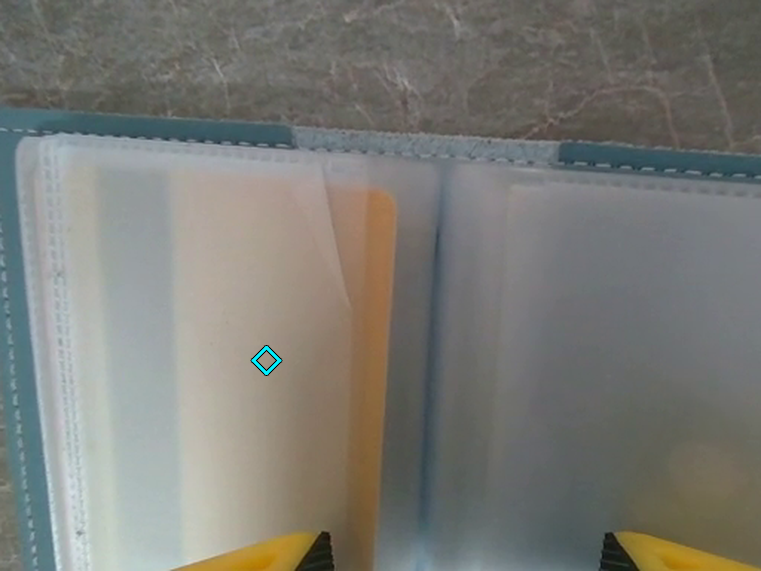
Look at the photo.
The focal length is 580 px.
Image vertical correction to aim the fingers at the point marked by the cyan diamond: up
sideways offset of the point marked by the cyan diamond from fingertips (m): left 0.032
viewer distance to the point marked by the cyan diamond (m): 0.092
